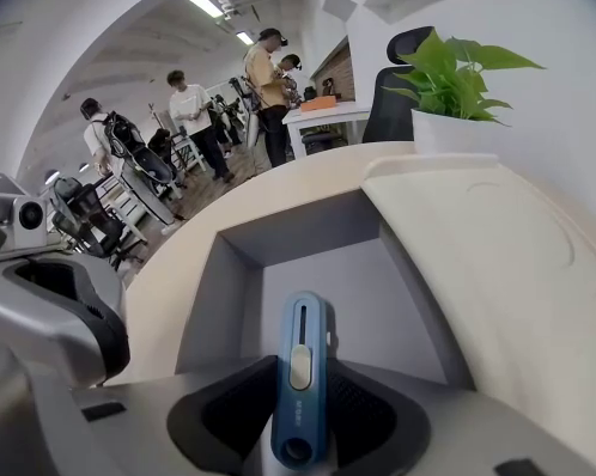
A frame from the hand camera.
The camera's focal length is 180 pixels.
Please compute the straight-line distance between the open grey box at pixel (302, 229) and point (336, 103).
Answer: 180.3 centimetres.
the depth at the open grey box at pixel (302, 229)?
Answer: 14.9 centimetres.
depth of point (310, 142)
Answer: 122.0 centimetres.
point (297, 233) further than 20 centimetres from cam
Answer: No.
does point (193, 172) sit further than 650 centimetres away from the lens
Answer: No.
